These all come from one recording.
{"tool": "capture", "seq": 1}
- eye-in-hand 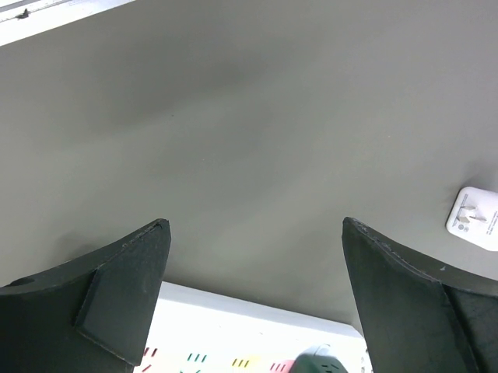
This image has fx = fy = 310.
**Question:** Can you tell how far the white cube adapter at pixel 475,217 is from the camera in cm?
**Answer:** 32.5 cm

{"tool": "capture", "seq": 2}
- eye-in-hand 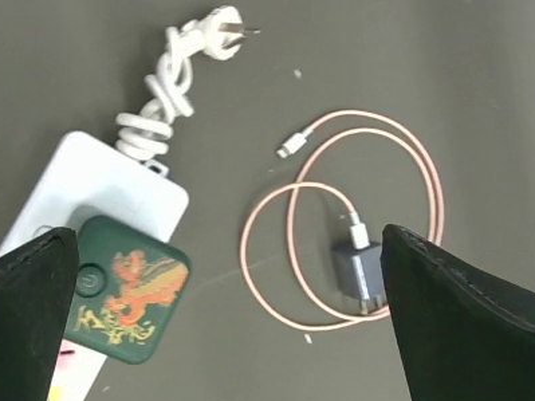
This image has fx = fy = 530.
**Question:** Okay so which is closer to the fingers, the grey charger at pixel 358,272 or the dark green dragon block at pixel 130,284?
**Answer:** the dark green dragon block

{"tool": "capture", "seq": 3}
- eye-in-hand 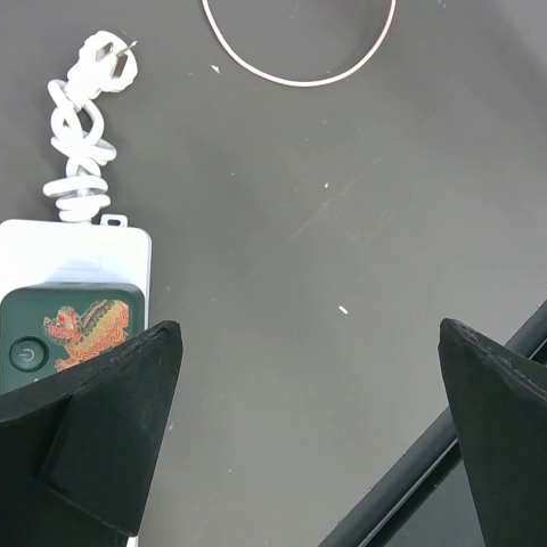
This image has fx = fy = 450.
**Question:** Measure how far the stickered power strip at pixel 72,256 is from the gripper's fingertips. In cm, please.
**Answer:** 16.6 cm

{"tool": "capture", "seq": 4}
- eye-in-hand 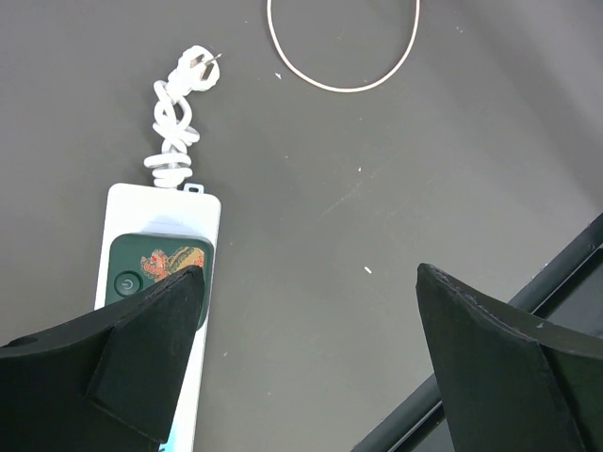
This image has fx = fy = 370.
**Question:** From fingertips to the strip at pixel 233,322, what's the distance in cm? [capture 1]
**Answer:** 13.1 cm

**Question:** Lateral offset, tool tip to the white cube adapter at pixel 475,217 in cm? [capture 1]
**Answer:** 23.8 cm right

